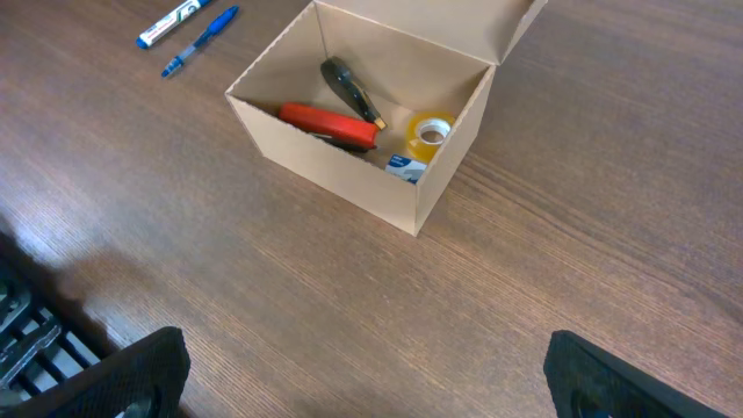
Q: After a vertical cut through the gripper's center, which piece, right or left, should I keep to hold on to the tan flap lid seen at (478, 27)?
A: Right
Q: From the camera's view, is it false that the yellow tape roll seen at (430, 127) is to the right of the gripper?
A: No
